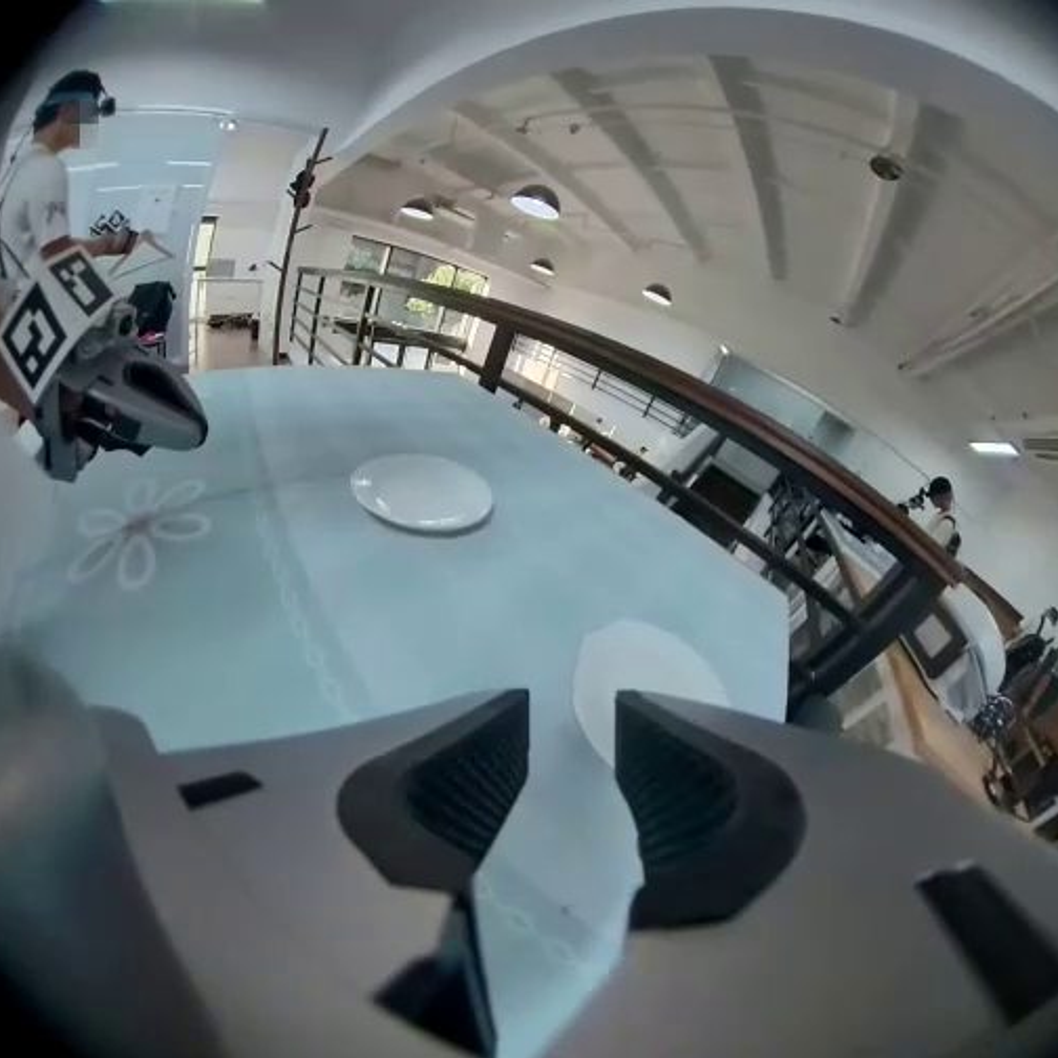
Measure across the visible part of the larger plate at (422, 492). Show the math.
Physical size ≈ 16.0 cm
Edge pixels: (353, 494), (492, 494)
Apparent size = 492 - 353 = 139 px
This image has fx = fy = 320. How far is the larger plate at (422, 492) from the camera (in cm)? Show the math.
Depth = focal length × physical size / apparent size = 320 × 16.0 / 139 = 36.8 cm
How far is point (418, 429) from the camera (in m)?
0.481
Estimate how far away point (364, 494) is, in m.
0.307
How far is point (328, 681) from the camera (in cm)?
16.4
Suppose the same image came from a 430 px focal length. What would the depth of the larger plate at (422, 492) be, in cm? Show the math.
Depth = focal length × physical size / apparent size = 430 × 16.0 / 139 = 49.5 cm
